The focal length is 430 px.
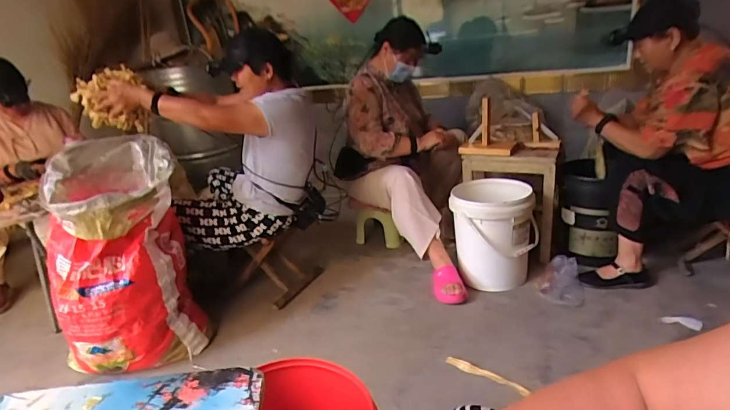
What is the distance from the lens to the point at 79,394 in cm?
54.9

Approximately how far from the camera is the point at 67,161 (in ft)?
3.87

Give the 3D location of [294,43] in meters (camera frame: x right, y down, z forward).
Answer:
(-0.345, -0.795, 2.120)

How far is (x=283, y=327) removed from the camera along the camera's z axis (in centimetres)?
140.6

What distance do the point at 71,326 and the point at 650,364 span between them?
4.205 ft

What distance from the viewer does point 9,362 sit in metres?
1.30

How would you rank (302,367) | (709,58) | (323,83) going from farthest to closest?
(323,83), (709,58), (302,367)

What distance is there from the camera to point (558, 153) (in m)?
1.51

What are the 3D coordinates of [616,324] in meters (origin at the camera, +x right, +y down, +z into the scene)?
(0.742, 0.354, 1.267)

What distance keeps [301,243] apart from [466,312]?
2.279 ft

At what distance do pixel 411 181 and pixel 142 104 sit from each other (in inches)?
33.69

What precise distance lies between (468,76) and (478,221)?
38.95 inches

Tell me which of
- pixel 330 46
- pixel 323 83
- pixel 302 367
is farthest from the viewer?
pixel 323 83

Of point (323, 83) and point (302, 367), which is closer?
point (302, 367)

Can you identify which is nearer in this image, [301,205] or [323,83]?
[301,205]

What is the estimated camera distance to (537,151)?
156.4cm

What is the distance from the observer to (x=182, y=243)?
1353 mm

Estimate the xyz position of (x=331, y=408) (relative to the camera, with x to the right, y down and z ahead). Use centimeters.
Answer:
(-6.2, 37.9, 80.0)

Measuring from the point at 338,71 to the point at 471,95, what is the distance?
0.67 metres

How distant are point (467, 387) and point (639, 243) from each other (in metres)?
0.74

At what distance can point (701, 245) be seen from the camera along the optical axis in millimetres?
1470

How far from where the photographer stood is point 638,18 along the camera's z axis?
129.7cm

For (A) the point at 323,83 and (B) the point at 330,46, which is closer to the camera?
(B) the point at 330,46
